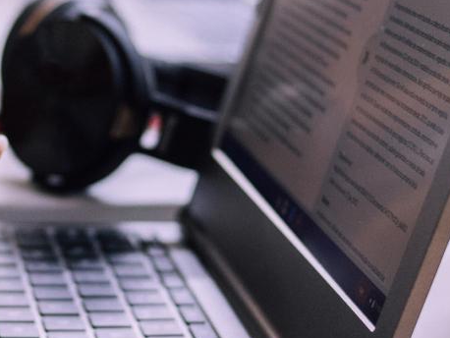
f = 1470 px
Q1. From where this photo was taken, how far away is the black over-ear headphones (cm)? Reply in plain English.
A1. It's 68.6 cm away.

